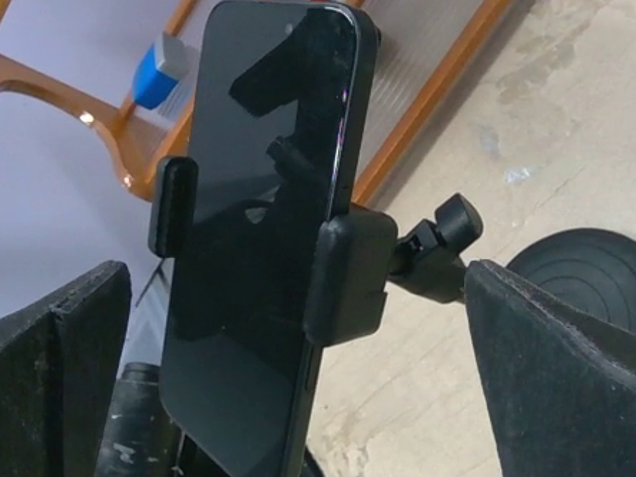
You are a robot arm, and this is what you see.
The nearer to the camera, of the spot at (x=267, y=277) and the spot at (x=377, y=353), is the spot at (x=267, y=277).
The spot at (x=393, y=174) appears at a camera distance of 49.1 centimetres.
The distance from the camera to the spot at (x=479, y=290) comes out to 14.0 centimetres.
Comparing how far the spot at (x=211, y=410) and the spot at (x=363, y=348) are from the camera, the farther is the spot at (x=363, y=348).
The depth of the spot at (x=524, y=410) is 11.3 centimetres.
